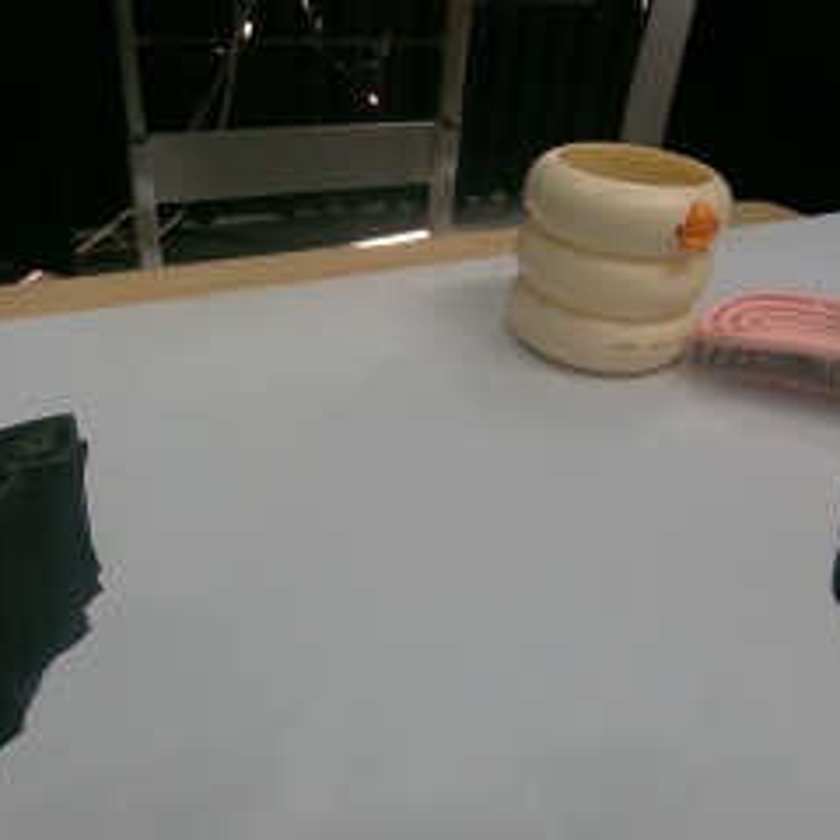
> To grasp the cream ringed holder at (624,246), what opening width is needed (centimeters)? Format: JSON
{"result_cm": 9.7}
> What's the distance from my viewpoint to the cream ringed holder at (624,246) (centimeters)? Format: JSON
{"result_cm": 35.8}
